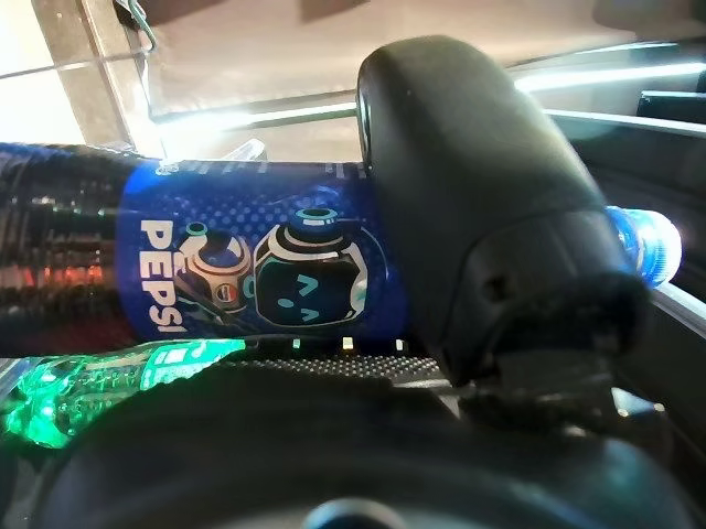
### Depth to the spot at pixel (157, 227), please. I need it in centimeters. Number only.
9

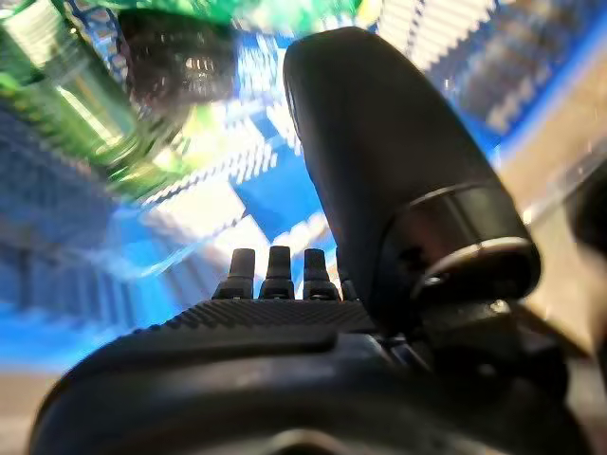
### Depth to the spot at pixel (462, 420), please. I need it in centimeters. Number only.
4

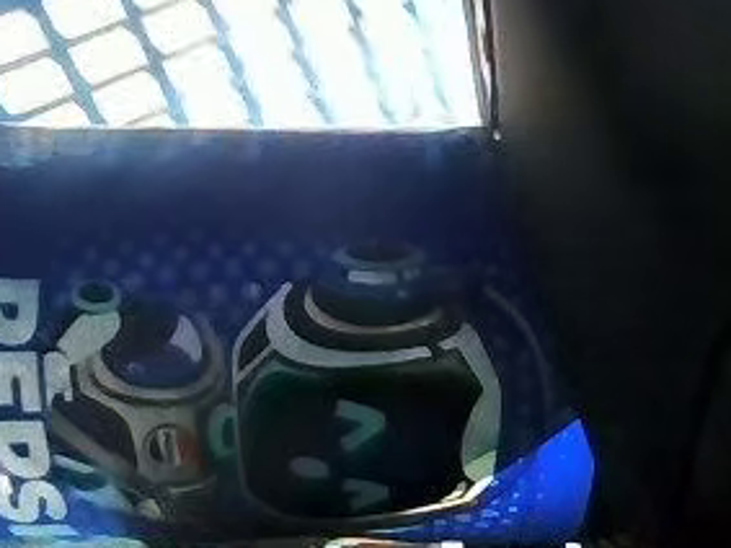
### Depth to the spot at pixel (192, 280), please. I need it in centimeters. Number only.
9

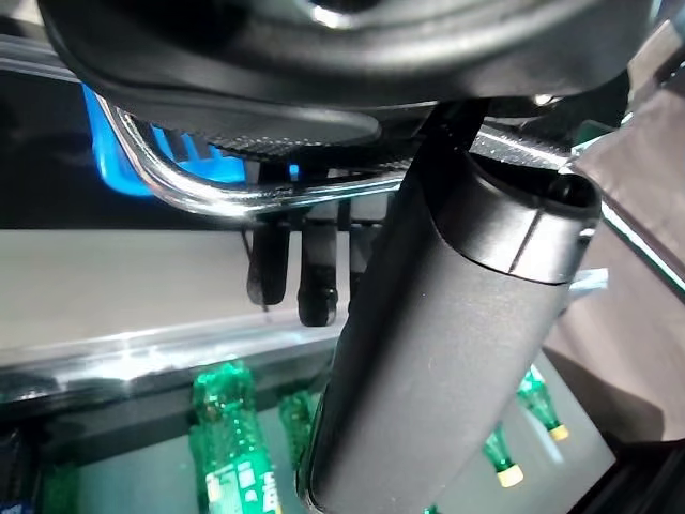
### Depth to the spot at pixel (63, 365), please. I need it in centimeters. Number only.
25

